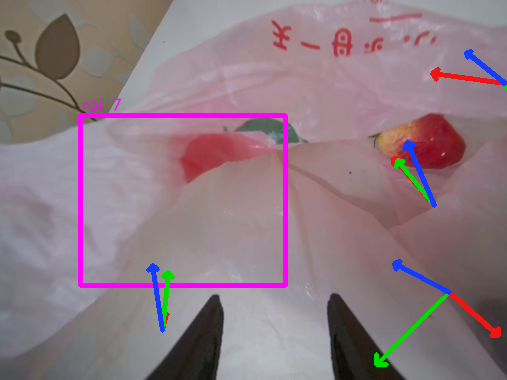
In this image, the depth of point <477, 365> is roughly 14.3 cm.
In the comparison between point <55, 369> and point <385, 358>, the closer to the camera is point <385, 358>.
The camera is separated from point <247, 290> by 23.4 cm.
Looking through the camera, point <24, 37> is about 39.5 cm away.
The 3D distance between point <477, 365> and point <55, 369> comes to 45.3 cm.
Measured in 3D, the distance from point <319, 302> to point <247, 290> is 7.6 cm.
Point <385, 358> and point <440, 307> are 16.5 cm apart.
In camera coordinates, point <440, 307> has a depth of 16.4 cm.
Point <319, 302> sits 20.3 cm from the camera.
